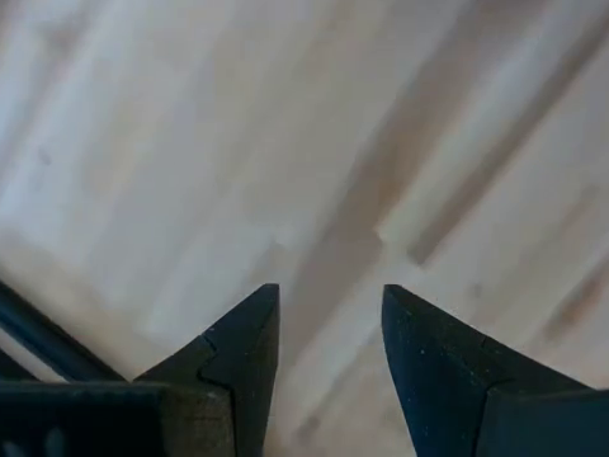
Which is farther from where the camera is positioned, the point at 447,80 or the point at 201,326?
the point at 201,326

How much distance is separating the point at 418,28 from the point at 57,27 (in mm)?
273

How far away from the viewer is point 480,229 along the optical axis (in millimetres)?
287

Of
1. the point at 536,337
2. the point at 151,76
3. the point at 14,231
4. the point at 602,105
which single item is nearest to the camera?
the point at 602,105

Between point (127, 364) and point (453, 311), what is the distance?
10.42 inches

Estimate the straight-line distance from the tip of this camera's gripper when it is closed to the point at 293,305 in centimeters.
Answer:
20.7

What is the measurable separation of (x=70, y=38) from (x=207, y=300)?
0.23 metres

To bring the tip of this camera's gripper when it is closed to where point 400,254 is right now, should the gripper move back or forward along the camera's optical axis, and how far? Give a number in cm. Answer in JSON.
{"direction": "forward", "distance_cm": 18.8}

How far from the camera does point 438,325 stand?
80mm

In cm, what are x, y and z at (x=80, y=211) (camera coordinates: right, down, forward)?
(-18.2, -1.4, 33.0)

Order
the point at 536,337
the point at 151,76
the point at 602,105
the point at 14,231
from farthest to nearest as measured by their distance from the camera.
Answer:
the point at 14,231 → the point at 151,76 → the point at 536,337 → the point at 602,105

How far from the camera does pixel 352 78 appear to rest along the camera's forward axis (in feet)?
0.95

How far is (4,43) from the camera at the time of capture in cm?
32.3

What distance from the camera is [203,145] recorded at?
310mm

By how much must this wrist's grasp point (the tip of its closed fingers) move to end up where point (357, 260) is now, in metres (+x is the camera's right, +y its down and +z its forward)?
(0.030, 0.004, 0.193)

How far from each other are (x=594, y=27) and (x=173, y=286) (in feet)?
1.13

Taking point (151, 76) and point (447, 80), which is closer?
point (447, 80)

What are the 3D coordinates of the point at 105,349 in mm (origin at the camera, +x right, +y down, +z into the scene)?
(-167, 102, 341)

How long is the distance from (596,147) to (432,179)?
107 millimetres

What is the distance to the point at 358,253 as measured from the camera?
301 millimetres

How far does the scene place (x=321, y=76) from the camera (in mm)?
292

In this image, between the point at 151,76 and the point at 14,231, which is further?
the point at 14,231

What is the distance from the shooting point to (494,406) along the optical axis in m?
0.06

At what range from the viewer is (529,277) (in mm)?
286

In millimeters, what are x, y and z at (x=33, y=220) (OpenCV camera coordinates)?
(-226, -7, 337)

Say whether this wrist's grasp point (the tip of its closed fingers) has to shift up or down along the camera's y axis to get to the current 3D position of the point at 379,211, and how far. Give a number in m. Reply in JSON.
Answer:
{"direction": "up", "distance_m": 0.032}

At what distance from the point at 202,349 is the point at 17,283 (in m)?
0.36
